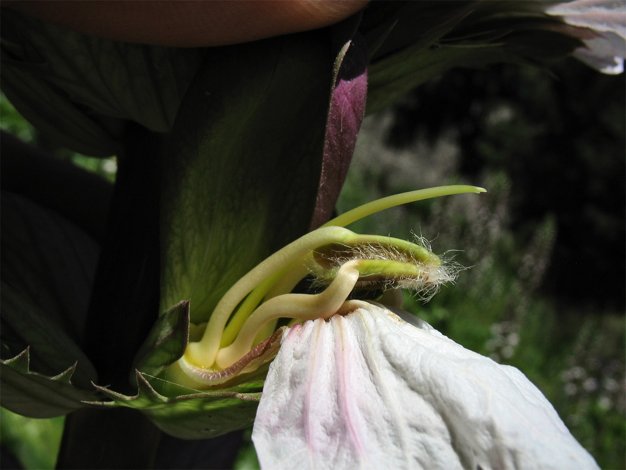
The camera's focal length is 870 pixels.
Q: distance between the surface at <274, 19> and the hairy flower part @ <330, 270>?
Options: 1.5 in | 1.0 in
1.0 in
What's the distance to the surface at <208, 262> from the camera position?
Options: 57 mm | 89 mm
89 mm
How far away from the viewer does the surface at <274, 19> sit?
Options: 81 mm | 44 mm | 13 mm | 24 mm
81 mm
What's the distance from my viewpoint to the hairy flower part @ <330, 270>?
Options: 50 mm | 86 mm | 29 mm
86 mm
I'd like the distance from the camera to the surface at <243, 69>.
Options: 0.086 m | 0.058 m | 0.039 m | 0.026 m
0.086 m
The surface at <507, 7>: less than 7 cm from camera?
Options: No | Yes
No
